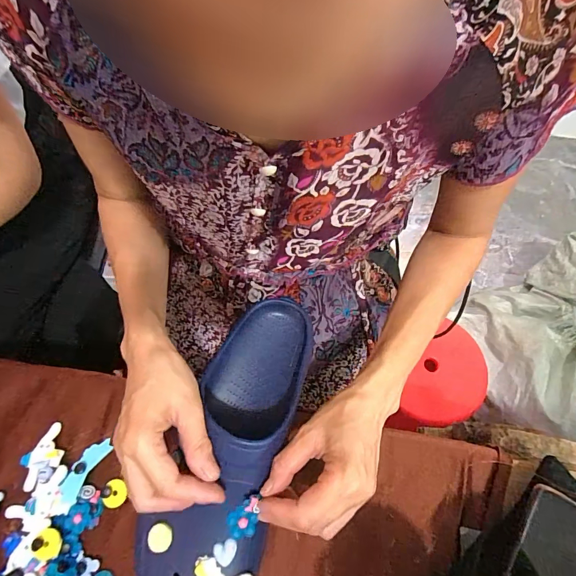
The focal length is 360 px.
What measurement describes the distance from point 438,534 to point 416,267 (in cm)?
26.3

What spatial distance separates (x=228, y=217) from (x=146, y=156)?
0.267 ft

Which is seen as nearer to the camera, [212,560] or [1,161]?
[212,560]

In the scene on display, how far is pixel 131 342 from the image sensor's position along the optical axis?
0.309 m

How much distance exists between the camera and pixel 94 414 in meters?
0.398

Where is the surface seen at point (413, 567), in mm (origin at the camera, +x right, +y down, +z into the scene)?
(118, 263, 342)

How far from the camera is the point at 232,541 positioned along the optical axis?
29.1cm

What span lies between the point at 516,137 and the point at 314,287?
254 millimetres

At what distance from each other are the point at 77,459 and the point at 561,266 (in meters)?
1.164

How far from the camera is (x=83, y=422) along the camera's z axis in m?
0.394

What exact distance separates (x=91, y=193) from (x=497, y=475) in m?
0.763

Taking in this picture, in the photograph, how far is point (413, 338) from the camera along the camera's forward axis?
1.134 ft

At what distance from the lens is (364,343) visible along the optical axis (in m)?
0.510

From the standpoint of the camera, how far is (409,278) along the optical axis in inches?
15.33

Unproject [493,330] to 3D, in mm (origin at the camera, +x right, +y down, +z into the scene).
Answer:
(561, 115, 989)

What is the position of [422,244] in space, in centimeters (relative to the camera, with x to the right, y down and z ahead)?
(15.0, -4.8, 40.3)

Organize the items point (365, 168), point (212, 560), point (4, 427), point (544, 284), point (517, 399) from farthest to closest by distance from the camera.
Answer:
point (544, 284), point (517, 399), point (4, 427), point (212, 560), point (365, 168)

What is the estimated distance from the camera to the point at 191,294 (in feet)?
1.688

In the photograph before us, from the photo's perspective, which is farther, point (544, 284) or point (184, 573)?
point (544, 284)

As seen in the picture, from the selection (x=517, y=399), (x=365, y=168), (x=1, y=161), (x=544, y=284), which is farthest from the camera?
(x=544, y=284)

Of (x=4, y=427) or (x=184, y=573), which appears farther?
(x=4, y=427)

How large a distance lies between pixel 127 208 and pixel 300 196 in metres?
0.223

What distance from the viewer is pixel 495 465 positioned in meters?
0.371
